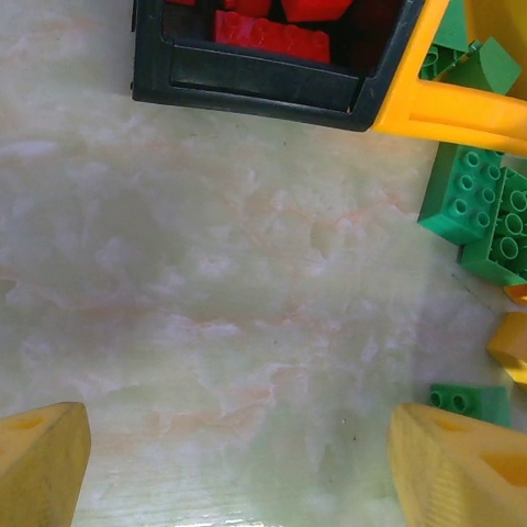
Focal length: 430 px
Of two statements, 'the green lego at (490,70) is left of the centre' and 'the green lego at (490,70) is right of the centre', which is true, the second or the first?
=> the second
If the frame stays fixed, which way must the picture move to put the studs-up green brick at (466,186) in the centre, right or left?
=> left
